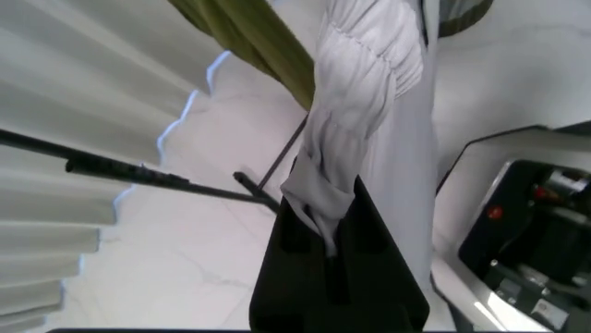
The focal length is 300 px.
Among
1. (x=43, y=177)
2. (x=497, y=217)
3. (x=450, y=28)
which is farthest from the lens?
(x=43, y=177)

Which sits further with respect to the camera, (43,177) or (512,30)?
(43,177)

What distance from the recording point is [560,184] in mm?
682

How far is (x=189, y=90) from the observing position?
142.7cm

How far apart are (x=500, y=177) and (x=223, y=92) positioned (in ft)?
3.83

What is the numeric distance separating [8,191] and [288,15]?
1.34 m

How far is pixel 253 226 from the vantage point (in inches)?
48.07

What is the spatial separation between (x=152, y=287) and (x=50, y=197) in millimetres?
583

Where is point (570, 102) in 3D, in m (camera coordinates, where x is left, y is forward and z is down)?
(-0.830, 0.888, -0.202)

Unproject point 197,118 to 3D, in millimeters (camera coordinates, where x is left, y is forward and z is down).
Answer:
(473, 1458, -245)

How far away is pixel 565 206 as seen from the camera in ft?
2.22

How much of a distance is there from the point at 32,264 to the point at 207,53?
123.7 centimetres

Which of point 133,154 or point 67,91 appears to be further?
point 133,154

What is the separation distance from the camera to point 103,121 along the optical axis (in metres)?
1.23

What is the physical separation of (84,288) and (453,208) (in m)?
1.74

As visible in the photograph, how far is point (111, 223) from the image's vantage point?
1496 millimetres

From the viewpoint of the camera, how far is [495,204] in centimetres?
69.3

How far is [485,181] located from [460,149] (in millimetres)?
303

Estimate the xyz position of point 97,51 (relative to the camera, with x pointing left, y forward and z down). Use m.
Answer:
(0.702, 1.051, -0.421)

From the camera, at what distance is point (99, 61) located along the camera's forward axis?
107.5 centimetres

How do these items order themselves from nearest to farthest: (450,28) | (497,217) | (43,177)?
(497,217), (450,28), (43,177)

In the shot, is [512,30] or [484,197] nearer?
[484,197]

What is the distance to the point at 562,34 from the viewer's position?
0.94m
